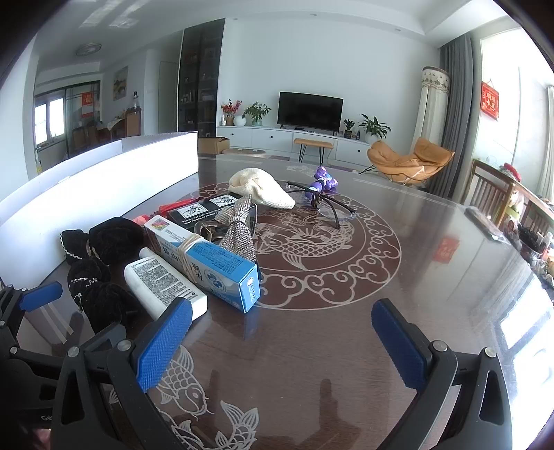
- Which of the point at <374, 243> and the point at <230, 406> is at the greater distance from the camera?
- the point at <374, 243>
- Is the point at <309, 216> less than 0.1 m away from where the picture was taken? Reply YES or NO.
- NO
- What's the depth to the point at <278, 249>?
- roughly 0.249 m
- Guess how far the point at <311, 254> is from the lens.
- roughly 0.246 m
- Length of the straight line joining the point at <374, 243> and the point at <130, 101>?
- roughly 5.406 m
- I'm checking: the point at <363, 259> further than 0.12 m from the camera? Reply YES or NO.
- YES
- For this image, determine the depth of the point at <130, 101>.
- roughly 3.100 m
